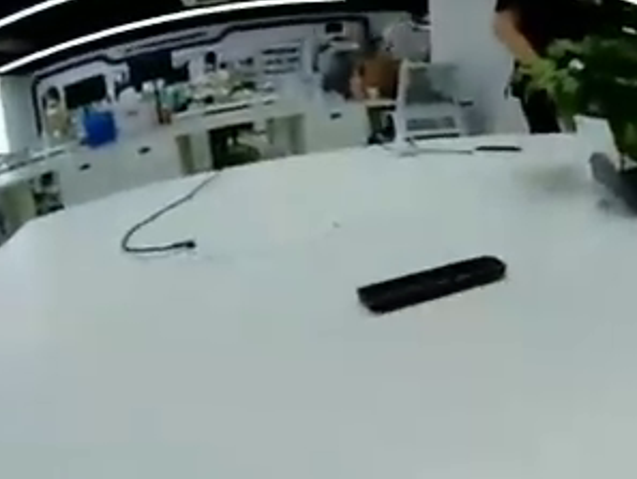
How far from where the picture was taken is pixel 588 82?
625 mm

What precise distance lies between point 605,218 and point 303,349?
1.587ft

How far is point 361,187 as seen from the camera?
80.1 cm

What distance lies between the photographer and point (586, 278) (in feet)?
1.336

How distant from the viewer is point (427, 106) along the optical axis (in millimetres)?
2738

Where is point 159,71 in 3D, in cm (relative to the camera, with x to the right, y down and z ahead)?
(-173.8, -178.3, 442.0)

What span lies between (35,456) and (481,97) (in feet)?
10.075

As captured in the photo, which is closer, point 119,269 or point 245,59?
point 119,269

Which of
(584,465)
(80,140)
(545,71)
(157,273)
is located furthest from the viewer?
(80,140)

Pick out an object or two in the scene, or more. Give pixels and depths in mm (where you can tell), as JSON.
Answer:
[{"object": "black remote control", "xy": [432, 284], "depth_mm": 412}, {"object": "black cable", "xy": [170, 207]}, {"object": "white table", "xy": [335, 469], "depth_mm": 241}]

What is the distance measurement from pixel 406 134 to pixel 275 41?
255.4 centimetres

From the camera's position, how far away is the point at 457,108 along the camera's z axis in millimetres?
2822

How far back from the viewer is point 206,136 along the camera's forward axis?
9.799ft

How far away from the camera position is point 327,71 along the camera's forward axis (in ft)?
10.337

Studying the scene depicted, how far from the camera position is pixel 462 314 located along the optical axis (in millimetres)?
377

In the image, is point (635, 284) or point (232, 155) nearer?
point (635, 284)

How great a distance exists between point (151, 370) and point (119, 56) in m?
4.910

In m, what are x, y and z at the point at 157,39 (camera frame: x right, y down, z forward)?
(-1.803, -2.153, 4.372)
